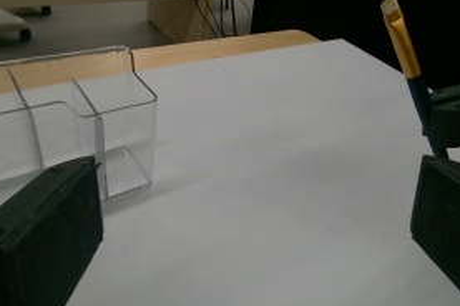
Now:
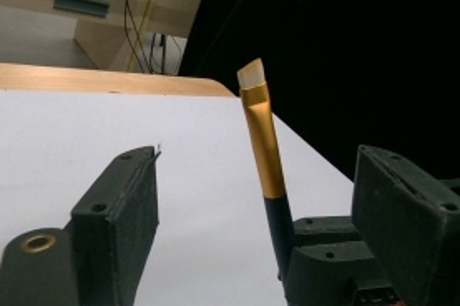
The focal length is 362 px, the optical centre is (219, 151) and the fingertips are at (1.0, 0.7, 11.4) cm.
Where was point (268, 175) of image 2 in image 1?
[407, 61]
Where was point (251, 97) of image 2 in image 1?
[392, 17]
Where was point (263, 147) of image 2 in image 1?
[402, 46]
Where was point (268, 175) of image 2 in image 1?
[407, 61]
